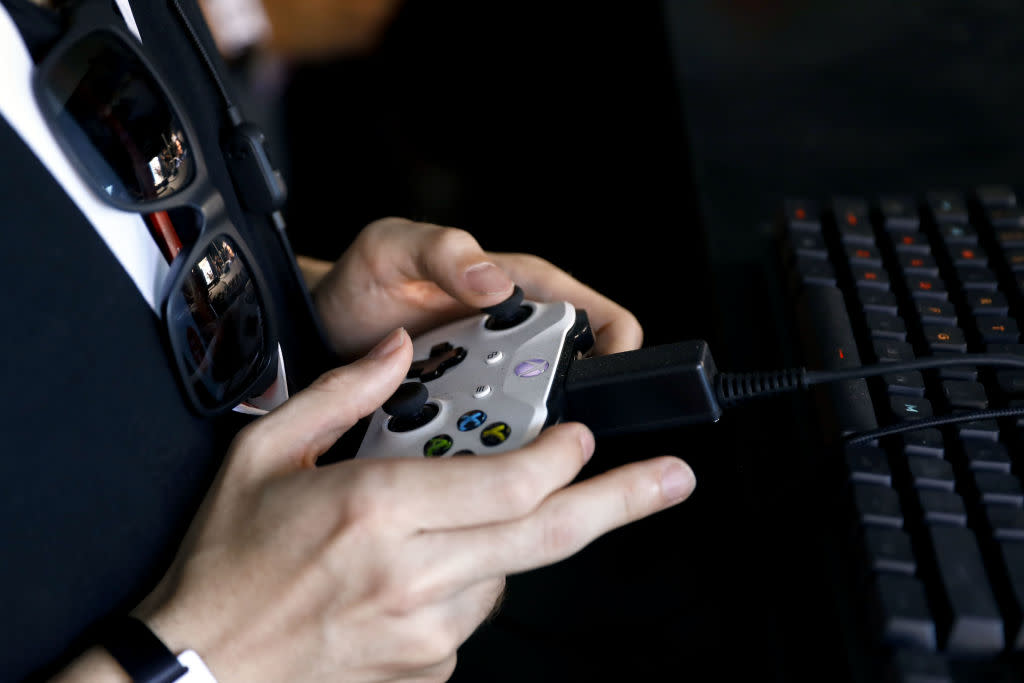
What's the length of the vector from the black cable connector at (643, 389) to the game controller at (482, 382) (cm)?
Straight line: 5.5 cm.
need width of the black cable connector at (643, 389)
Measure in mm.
It measures about 26 mm.
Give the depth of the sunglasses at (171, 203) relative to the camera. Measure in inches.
16.0 in or so.
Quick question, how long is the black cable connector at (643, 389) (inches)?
It measures roughly 1.9 in.
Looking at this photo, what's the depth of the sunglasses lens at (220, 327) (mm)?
It's about 431 mm away.
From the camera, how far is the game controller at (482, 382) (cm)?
I'd say 45.0 cm.
